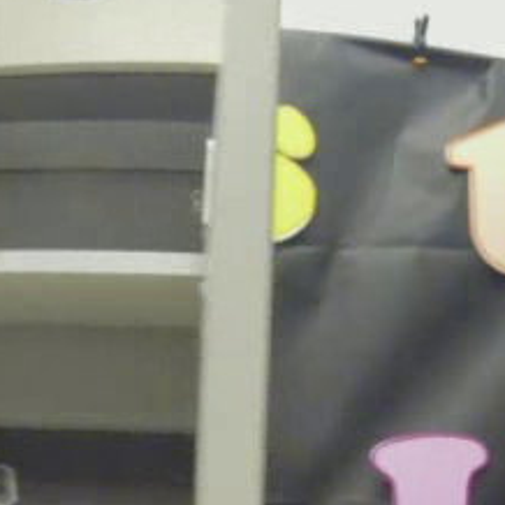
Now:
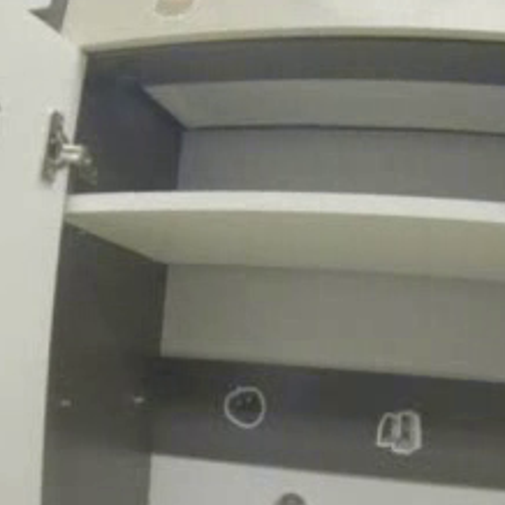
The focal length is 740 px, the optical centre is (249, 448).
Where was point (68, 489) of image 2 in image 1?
out of view
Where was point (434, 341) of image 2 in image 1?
[18, 390]
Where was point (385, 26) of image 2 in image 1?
out of view
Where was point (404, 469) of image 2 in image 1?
out of view
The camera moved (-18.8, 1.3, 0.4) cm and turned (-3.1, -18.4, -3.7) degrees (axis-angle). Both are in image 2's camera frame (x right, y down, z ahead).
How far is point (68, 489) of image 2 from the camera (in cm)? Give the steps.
Match in image 1: out of view, so can't triangulate
Depth: about 64.6 cm
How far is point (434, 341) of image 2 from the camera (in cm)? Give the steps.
Match in image 1: (18, 390)
Lens distortion: too large to triangulate
Depth: about 77.4 cm
